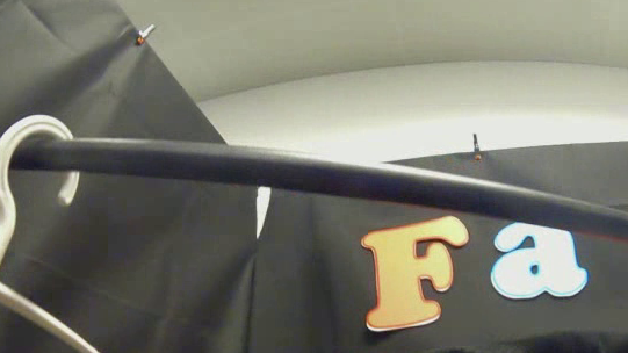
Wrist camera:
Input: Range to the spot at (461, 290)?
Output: 800 millimeters
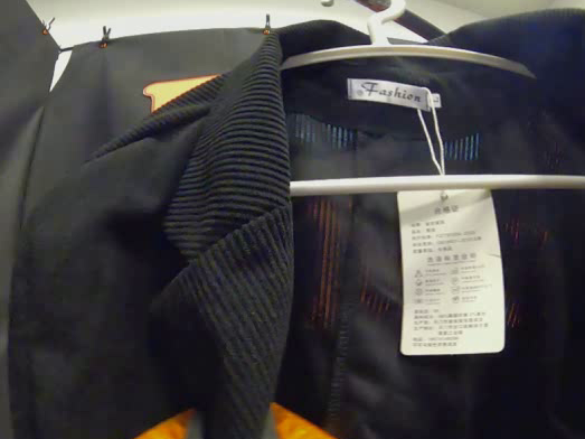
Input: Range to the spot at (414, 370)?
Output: 148 millimeters
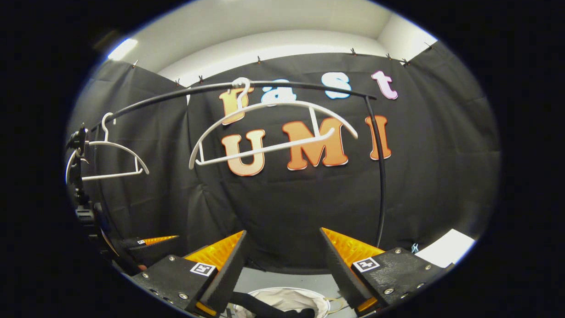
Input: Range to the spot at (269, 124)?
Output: 907 millimeters
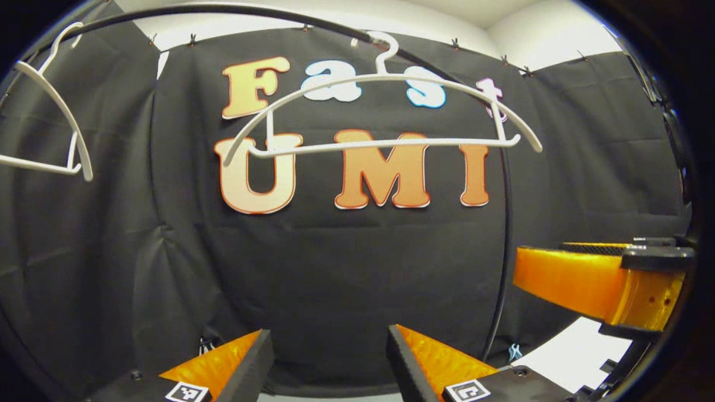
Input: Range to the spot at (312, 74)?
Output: 900 millimeters
